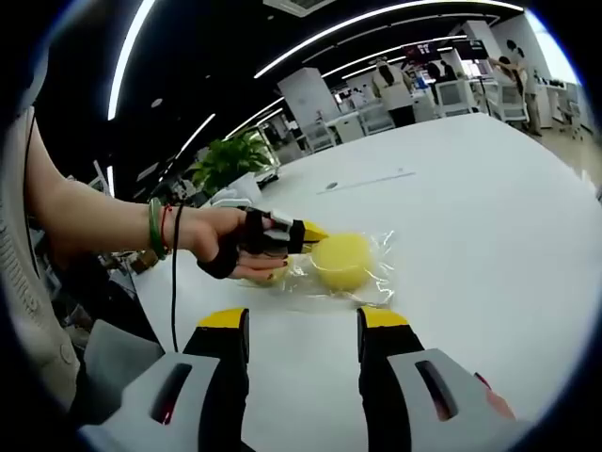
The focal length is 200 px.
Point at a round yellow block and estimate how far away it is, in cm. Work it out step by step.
Pixel: (341, 258)
Endpoints: (313, 262), (372, 262)
Size in the image = 372 − 313 = 59 px
Actual size ≈ 7.9 cm
Depth = focal length × actual size / size in the image = 200 × 7.9 / 59 = 26.8 cm
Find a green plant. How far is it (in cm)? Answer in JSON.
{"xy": [237, 155], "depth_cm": 76.7}
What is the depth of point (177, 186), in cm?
502.4
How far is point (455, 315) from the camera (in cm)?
14.0
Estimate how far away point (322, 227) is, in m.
0.417
